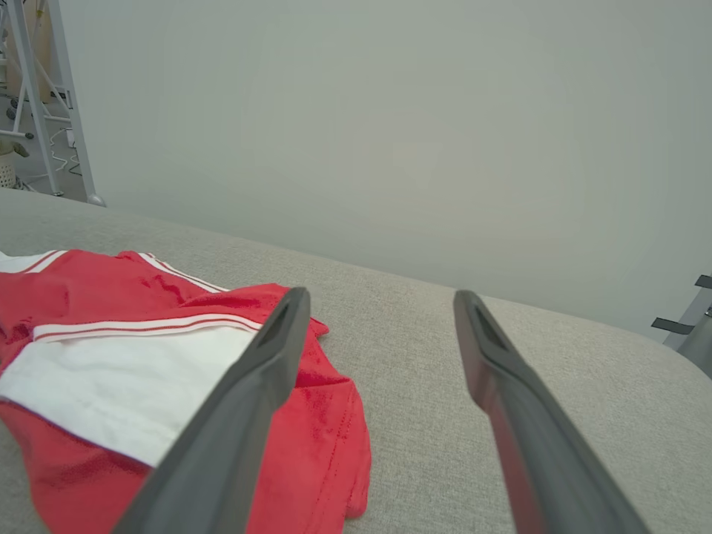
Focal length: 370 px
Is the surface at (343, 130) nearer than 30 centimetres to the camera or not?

no

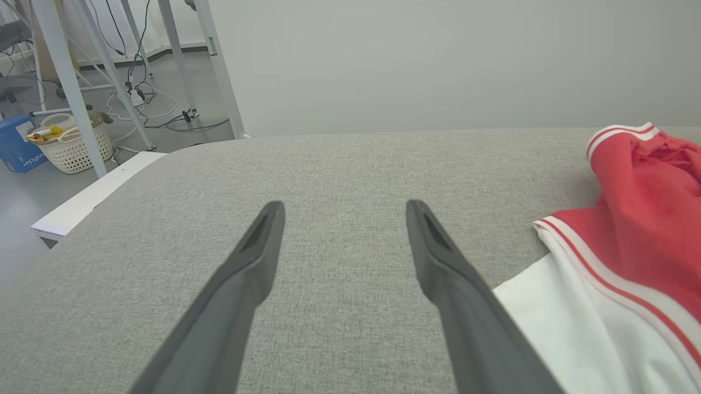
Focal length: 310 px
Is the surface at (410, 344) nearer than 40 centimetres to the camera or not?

yes

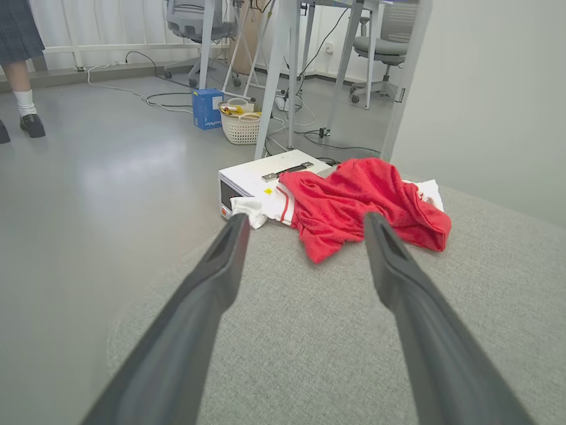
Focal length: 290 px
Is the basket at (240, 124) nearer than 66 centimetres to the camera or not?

no

